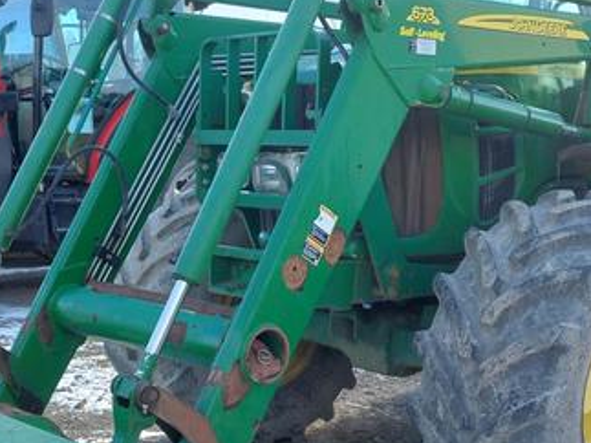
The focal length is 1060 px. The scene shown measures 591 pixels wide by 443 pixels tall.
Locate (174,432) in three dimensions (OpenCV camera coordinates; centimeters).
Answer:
(-33, 58, 290)

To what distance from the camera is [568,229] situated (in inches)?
123

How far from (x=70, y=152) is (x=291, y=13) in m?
1.27

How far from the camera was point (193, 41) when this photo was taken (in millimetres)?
4085

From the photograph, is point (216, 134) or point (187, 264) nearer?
point (187, 264)

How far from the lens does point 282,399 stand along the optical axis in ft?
14.6

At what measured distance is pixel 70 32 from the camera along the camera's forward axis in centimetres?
912

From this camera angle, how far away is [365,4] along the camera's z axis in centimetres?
315

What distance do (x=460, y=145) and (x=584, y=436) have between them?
1.16 m

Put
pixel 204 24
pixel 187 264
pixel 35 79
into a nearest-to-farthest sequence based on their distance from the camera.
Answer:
1. pixel 187 264
2. pixel 204 24
3. pixel 35 79

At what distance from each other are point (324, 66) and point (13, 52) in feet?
20.8

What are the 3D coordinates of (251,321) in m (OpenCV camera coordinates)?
(-0.12, 0.27, 2.87)

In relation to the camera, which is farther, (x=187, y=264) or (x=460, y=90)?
(x=460, y=90)

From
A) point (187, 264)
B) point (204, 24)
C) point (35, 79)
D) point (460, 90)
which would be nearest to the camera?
point (187, 264)

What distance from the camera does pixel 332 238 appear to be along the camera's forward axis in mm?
3058

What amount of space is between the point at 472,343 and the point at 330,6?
1.14 m

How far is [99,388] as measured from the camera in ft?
18.9

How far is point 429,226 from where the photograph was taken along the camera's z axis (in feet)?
12.7

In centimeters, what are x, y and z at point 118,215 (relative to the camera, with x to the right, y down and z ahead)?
(-65, -2, 390)

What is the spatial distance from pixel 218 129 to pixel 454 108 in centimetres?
91

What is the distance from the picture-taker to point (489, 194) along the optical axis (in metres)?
4.04

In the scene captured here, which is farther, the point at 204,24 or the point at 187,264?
the point at 204,24

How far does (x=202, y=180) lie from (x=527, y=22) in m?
1.33
